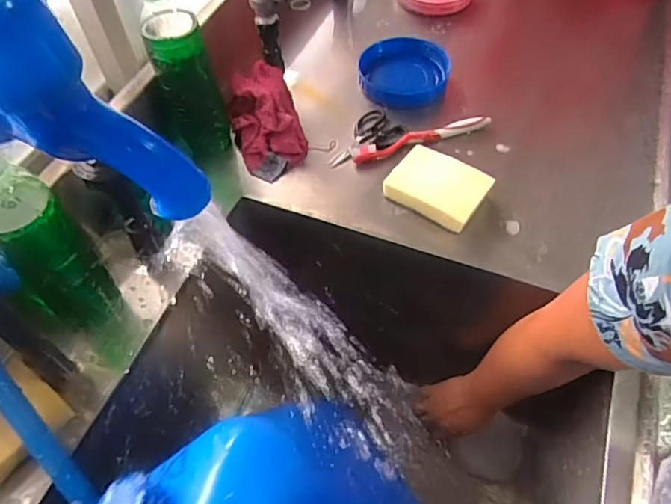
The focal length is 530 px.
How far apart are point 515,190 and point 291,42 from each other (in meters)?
0.49

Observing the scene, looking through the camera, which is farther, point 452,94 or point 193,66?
point 452,94

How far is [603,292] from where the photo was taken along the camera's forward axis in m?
0.37

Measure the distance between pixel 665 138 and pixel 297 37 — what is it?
0.57 m

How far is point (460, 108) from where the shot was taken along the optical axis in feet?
2.23

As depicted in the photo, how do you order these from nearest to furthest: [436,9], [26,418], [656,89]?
[26,418], [656,89], [436,9]

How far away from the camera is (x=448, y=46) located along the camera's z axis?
0.77 metres

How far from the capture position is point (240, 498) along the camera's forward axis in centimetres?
31.2

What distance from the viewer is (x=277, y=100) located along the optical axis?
65.7 centimetres

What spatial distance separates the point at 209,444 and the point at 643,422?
14.12 inches

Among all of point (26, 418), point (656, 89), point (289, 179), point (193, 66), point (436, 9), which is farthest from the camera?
point (436, 9)

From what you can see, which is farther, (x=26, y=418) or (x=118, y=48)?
(x=118, y=48)

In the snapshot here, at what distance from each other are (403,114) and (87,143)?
1.860ft

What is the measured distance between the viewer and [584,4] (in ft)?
2.73

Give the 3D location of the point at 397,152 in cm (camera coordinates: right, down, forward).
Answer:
(7.5, -12.0, 64.4)

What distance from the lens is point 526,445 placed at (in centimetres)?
77.7

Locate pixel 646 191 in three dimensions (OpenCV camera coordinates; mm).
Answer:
(357, -69, 609)

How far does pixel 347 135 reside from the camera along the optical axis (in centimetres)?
67.8

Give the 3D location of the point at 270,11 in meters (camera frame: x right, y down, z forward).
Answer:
(-0.078, -0.288, 0.636)

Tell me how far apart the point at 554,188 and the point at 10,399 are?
58.3 cm

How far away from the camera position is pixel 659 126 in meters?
0.67

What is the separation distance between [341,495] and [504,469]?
49.3 centimetres

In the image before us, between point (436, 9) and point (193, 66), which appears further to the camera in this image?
point (436, 9)
